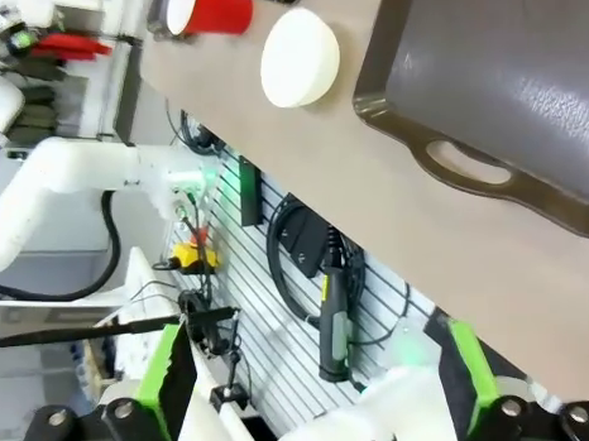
Determine the distance from the point at (420,23) to the point at (402,322). (Unit: millimeters) Answer: I'd say 393 millimetres.
How far is the point at (391,384) from me, looking through this camera, in millimeters? Answer: The depth is 529 millimetres.
I'm wondering how far the point at (400,188) is from the point at (197,77). (Unit: millimeters) Answer: Estimated: 519 millimetres.
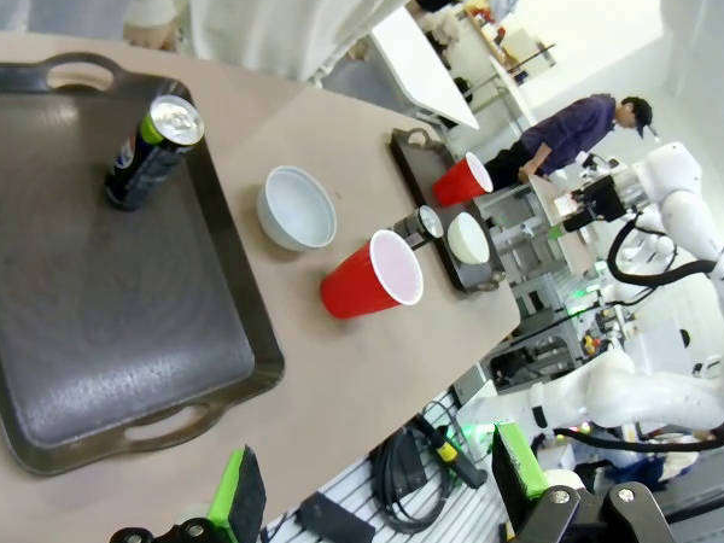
Determine the distance from the point at (292,421) to the point at (155,361). (Unit: millimeters) Answer: I'd say 164 millimetres.
How far is the point at (99,98) from me, looking through this camera, in millimeters? Answer: The depth is 401 millimetres.
I'm wondering how far the point at (83,3) is from the point at (99,98). (Unit: millimeters) Answer: Estimated: 1530 millimetres.
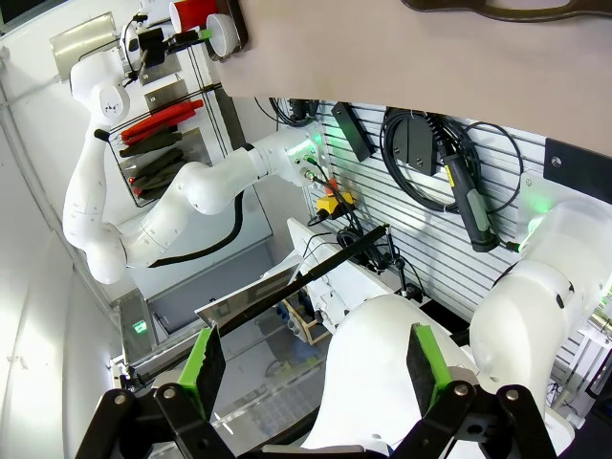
Determine the distance from the point at (204,87) to the point at (496,97). (Unit: millimeters) Answer: I'd say 4556 millimetres.
How far is the point at (82,387) from me, looking through this camera, in millimeters? Answer: The depth is 2203 millimetres.
I'm wondering how far the point at (560,162) is from the point at (432,14). (Unit: millimeters) Answer: Estimated: 261 millimetres.
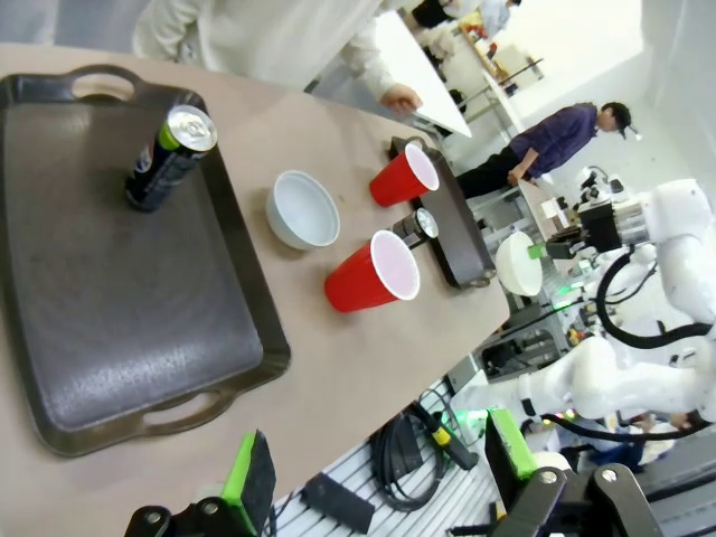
Determine the distance from the point at (349,236) to the point at (523,28). (Unit: millimeters) Answer: I'd say 4554 millimetres.
How far is the point at (274,406) from me, looking through this camera, in millimeters? Answer: The depth is 425 millimetres.
I'm wondering how far the point at (274,406) is from the point at (615,112). (Unit: millimeters) Answer: Estimated: 2744 millimetres.
